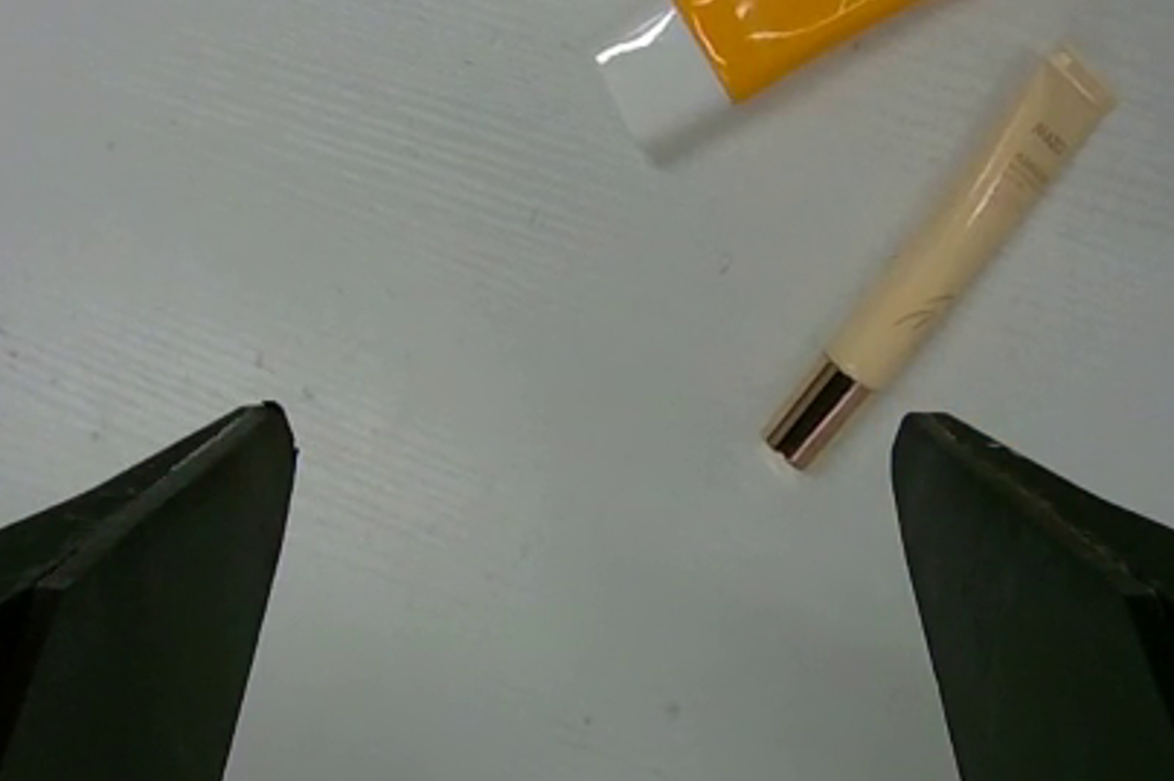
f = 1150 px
required jaw opening for the slim cream tube at (1065,103) - 1.8 cm
the slim cream tube at (1065,103) tip-to-tip length - 12.5 cm
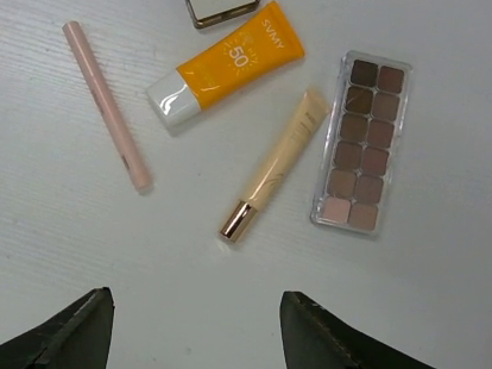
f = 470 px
required jaw opening for the makeup at (366,126) - 5.2 cm
the makeup at (366,126) tip-to-tip length - 12.8 cm
